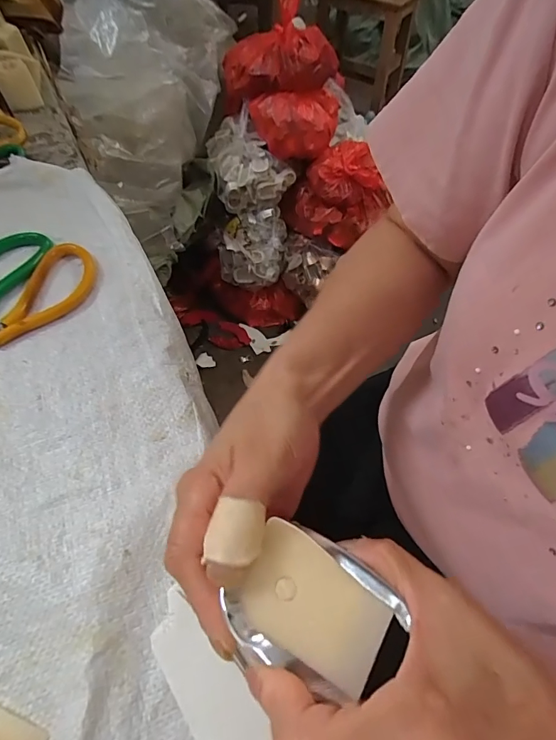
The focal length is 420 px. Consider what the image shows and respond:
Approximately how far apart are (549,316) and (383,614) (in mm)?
145

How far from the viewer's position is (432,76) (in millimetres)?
244

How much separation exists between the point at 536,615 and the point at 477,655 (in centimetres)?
10.4

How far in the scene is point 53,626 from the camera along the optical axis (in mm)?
232

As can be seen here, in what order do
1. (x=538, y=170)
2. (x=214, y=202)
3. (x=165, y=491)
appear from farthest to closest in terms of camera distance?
1. (x=214, y=202)
2. (x=165, y=491)
3. (x=538, y=170)

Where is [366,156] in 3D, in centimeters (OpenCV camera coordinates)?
(22.7, -54.5, 106.4)

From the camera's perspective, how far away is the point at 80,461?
0.286 meters

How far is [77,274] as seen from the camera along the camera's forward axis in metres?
0.373

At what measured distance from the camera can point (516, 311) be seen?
0.197m

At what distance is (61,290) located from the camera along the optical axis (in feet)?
1.173

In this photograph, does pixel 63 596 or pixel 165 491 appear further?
pixel 165 491

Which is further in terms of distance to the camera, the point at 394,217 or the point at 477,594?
the point at 394,217

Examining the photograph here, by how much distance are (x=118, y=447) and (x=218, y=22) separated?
1226mm

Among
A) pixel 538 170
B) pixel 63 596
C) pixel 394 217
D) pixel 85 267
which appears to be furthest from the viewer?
pixel 85 267

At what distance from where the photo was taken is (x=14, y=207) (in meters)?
0.402

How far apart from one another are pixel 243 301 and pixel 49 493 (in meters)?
0.986

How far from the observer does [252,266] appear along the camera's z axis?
1119mm

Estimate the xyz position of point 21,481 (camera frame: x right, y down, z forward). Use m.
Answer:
(-0.164, 0.071, 0.278)

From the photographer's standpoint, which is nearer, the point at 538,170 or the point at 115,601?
the point at 538,170

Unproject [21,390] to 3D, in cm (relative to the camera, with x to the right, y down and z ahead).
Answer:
(-18.6, 1.4, 31.5)

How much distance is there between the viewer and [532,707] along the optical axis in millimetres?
138

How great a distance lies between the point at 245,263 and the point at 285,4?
0.592 meters

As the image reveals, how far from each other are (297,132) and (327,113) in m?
0.105
